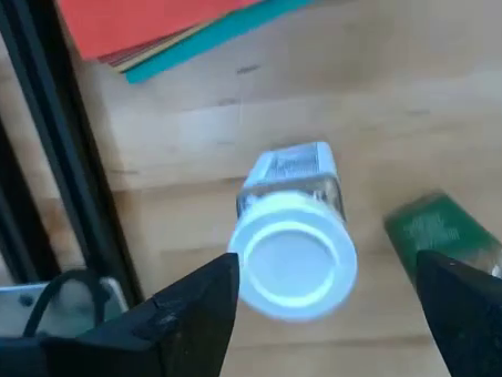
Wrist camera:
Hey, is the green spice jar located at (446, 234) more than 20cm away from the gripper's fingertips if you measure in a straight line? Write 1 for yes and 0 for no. 0
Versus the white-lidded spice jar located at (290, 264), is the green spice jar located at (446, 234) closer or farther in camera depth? farther
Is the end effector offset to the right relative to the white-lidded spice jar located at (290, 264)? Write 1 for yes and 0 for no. 1
